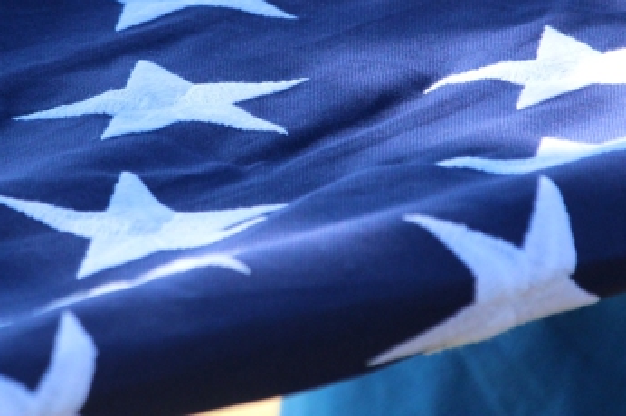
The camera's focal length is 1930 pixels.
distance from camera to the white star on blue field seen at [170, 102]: 57.4 centimetres
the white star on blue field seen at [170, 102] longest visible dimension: 8.6 centimetres
